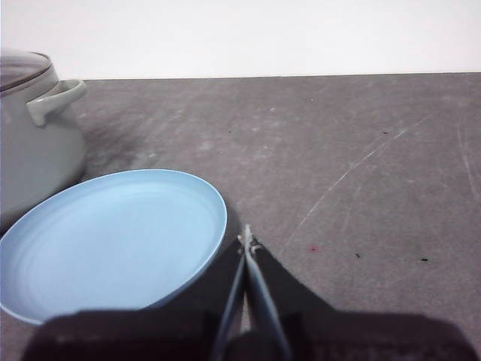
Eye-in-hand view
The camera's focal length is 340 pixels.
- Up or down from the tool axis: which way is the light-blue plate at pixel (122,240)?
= down
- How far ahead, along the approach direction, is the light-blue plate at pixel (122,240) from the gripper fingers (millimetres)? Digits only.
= 157
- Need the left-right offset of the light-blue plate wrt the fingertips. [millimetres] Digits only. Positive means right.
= -114
